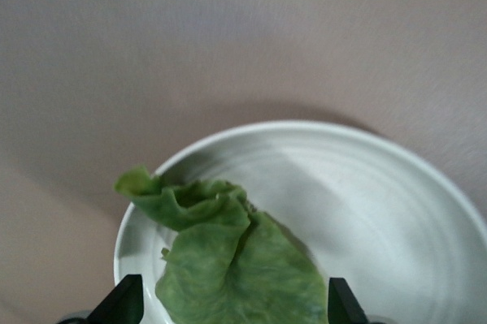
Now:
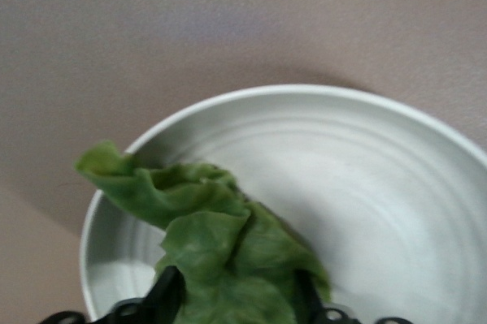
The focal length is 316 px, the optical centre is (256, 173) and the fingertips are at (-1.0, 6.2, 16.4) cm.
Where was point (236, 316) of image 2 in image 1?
[243, 307]
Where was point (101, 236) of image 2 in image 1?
[131, 235]
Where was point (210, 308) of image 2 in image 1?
[217, 299]
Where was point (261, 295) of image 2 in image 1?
[265, 291]
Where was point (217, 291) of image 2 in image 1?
[224, 286]
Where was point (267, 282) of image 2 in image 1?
[270, 281]
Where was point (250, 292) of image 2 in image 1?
[256, 288]
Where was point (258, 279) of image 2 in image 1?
[262, 277]
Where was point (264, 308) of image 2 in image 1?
[268, 302]
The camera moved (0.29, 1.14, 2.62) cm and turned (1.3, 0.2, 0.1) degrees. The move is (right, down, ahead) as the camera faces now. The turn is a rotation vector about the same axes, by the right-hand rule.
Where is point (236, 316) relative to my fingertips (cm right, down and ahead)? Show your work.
In image 1: (243, 307)
Lens distortion: small
Corrected for the turn = (243, 307) rotated by (-1.3, -0.2, -0.1) degrees = (242, 316)
Parallax in x = 242 − 236 = 6 px, too small to triangulate
Estimated depth ≈ 15.3 cm
Right of the camera = (x − centre x) × depth / focal length = (236 − 256) × 15.3 / 316 = -1.0 cm
Down from the camera = (y − centre y) × depth / focal length = (316 − 173) × 15.3 / 316 = 6.9 cm
From the fingertips = (right, down, depth) − fingertips = (-1.0, 6.9, 15.3) − (-1.0, 6.2, 16.4) = (0.0, 0.7, -1.1) cm
Between the fingers? yes
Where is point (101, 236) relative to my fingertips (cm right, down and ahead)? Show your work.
In image 1: (131, 235)
Lens distortion: small
Corrected for the turn = (131, 235) rotated by (-1.3, -0.2, -0.1) degrees = (129, 243)
Parallax in x = 129 − 101 = 28 px
Pixels from centre = 129 − 256 = -127 px
Depth = (focal length × move right − pixels from centre × move ahead) / parallax = (316 × 0.29 − (-127) × 2.62) / 28 = (91.64 − (-332.74)) / 28 = 424.38 / 28 = 15.2 cm
Right of the camera = (x − centre x) × depth / focal length = (101 − 256) × 15.2 / 316 = -7.5 cm
Down from the camera = (y − centre y) × depth / focal length = (236 − 173) × 15.2 / 316 = 3.0 cm
From the fingertips = (right, down, depth) − fingertips = (-7.5, 3.0, 15.2) − (-1.0, 6.2, 16.4) = (-6.5, -3.2, -1.2) cm
Between the fingers? no
